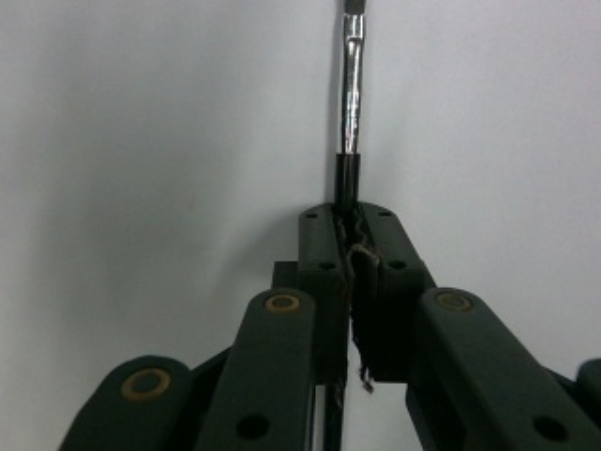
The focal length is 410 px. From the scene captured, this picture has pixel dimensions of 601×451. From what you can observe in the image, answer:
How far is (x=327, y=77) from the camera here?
96mm

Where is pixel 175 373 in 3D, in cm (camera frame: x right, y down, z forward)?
(-1.8, 2.2, 6.0)

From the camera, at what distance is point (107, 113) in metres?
0.098

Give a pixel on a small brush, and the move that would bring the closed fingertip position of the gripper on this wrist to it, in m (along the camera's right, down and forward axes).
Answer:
(354, 96), offset (0.001, -0.038, -0.017)

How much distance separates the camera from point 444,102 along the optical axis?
9.8 cm

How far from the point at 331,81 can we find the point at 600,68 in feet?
0.213

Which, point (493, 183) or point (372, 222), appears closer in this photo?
point (372, 222)

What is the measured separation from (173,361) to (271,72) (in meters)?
0.067

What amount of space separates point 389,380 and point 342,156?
5.2 cm

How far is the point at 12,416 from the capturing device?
0.406 ft

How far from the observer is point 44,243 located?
0.352 ft

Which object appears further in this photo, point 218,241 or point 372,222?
point 218,241

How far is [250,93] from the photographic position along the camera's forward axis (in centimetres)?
9.7

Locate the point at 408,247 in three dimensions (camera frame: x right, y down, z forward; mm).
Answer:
(21, 4, 78)

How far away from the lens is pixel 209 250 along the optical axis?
0.109 m

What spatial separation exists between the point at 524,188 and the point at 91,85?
0.111m

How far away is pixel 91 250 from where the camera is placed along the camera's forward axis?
10.8 cm
